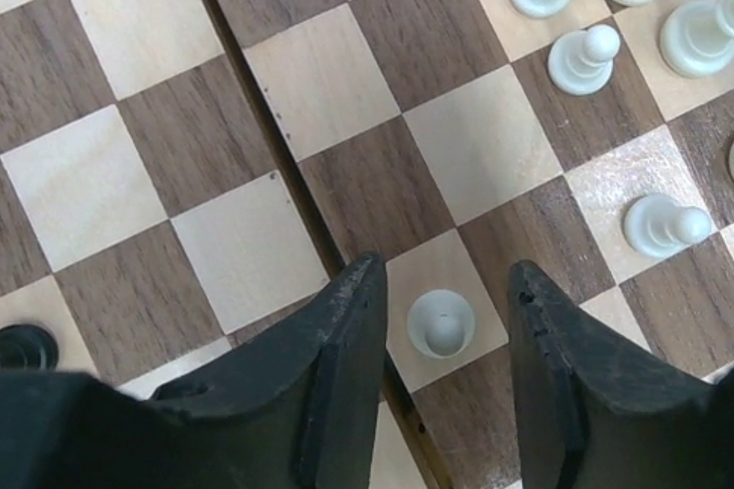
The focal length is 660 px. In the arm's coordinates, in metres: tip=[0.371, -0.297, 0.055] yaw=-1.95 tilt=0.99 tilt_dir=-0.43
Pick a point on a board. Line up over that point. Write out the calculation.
Board: at (38, 26)
Spot straight below the gripper: (442, 276)
Error right in the picture ≈ -0.096 m
Error up in the picture ≈ 0.058 m
Picture right, in the arm's axes = (cos(yaw), sin(yaw)) = (cos(-1.95), sin(-1.95)) = (-0.370, -0.929)
Picture up, in the arm's axes = (-sin(yaw), cos(yaw)) = (0.929, -0.370)
Move = error right · picture right + error up · picture up = -0.096 · (-0.370, -0.929) + 0.058 · (0.929, -0.370) = (0.089, 0.068) m
Target = tip + move = (0.371, -0.297) + (0.089, 0.068) = (0.460, -0.229) m
Distance to move = √(0.089² + 0.068²) = 0.112 m
Already lined up (within 0.02 m)? 0.112 ≥ 0.02, so no
